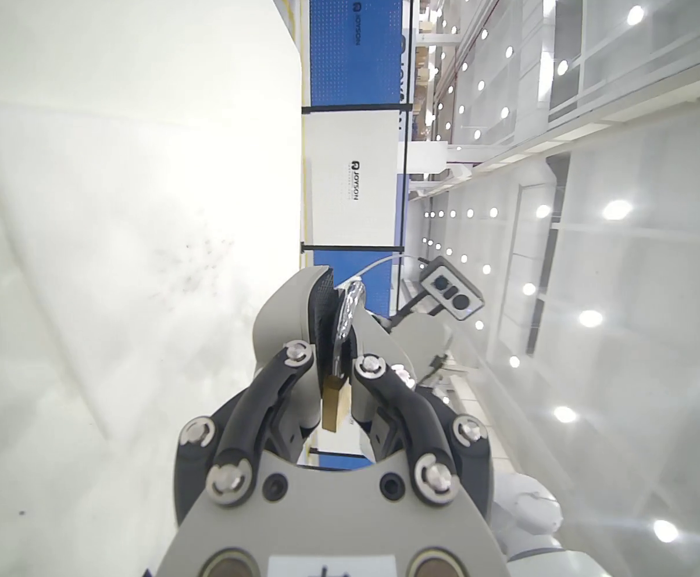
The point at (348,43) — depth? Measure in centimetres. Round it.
256 cm
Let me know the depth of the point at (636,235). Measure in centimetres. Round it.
554 cm
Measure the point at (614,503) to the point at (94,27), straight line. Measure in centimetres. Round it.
945 cm
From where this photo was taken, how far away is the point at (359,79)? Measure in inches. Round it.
104 in
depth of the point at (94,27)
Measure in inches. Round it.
5 in
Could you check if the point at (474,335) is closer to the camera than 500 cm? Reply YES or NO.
NO
